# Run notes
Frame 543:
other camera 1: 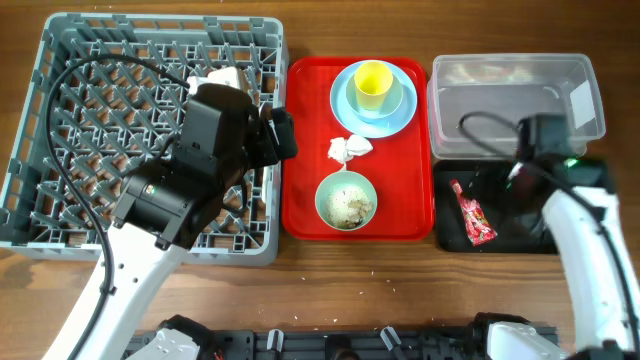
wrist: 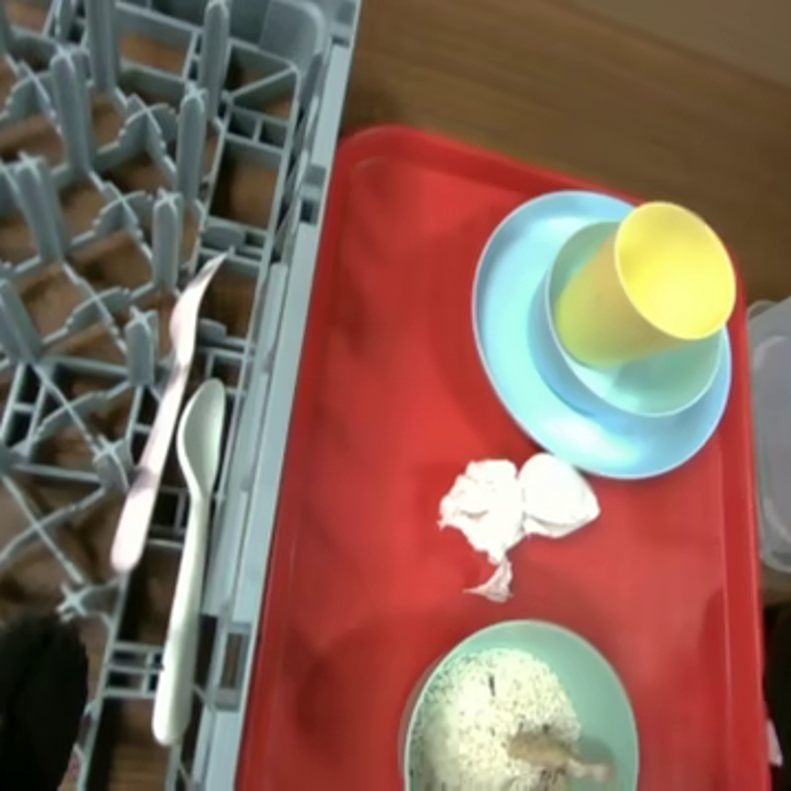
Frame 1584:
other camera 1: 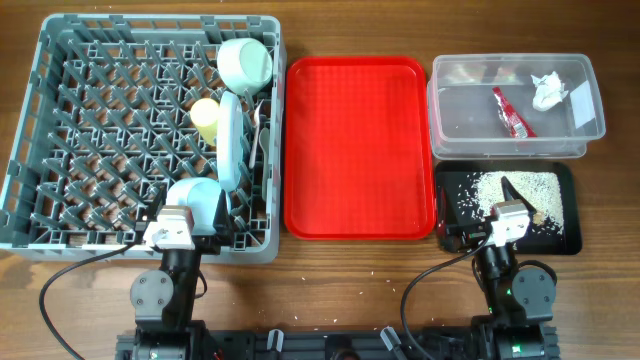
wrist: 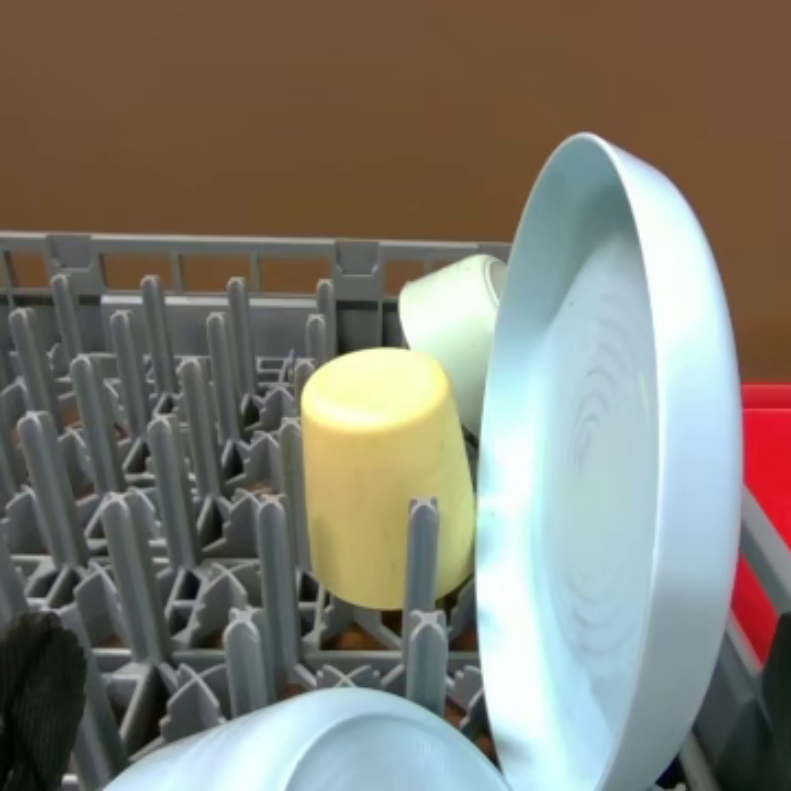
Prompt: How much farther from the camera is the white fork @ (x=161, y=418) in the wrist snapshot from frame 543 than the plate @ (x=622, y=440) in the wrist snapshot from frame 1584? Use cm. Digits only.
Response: 11.8

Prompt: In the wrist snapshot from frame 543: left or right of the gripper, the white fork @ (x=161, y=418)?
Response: left

